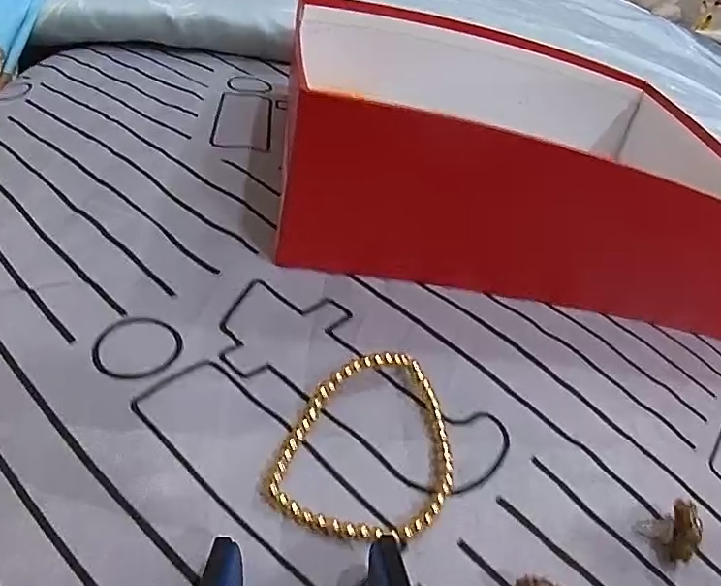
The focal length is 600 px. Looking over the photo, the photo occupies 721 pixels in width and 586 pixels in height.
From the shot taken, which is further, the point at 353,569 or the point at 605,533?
the point at 605,533

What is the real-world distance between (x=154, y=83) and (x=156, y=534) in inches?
11.00

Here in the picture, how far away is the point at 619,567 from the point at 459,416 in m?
0.065

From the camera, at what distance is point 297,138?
0.587 feet

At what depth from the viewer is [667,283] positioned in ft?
0.731

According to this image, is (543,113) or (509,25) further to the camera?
(509,25)

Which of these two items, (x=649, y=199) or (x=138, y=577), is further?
(x=649, y=199)

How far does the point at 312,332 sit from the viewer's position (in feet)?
0.610

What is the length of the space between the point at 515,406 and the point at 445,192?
72 mm

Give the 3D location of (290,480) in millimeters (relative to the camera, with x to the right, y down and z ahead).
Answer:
(-17, 46, 142)

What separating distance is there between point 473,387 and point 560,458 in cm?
3.5

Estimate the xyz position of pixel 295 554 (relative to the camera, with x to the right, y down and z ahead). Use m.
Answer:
(-0.015, 0.060, 0.127)

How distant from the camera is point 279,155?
276 mm

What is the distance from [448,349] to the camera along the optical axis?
19.4 centimetres

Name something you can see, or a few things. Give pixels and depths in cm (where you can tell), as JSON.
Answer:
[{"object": "gold bead bracelet", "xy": [364, 446]}, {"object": "open red box", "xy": [515, 217], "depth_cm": 20.1}]

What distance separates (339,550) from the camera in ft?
0.428

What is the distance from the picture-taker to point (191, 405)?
153 mm

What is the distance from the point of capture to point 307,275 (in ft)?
0.682
